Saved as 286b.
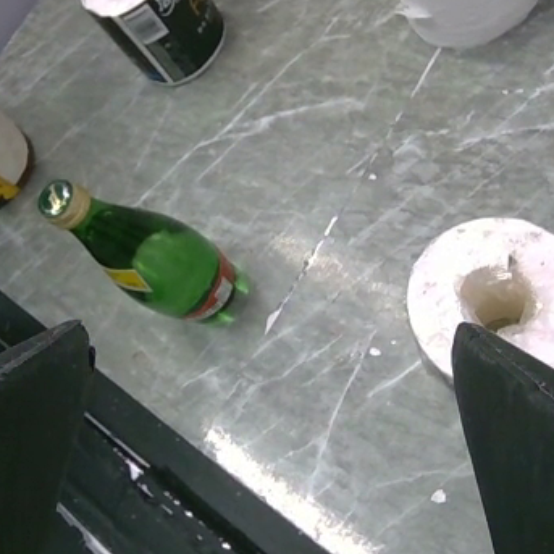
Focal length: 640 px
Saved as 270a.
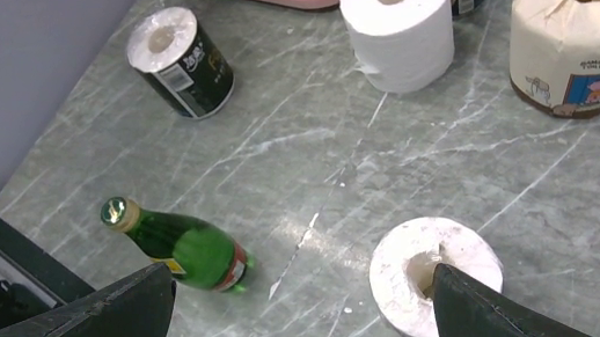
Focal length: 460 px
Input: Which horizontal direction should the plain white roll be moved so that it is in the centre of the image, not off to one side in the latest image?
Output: Left.
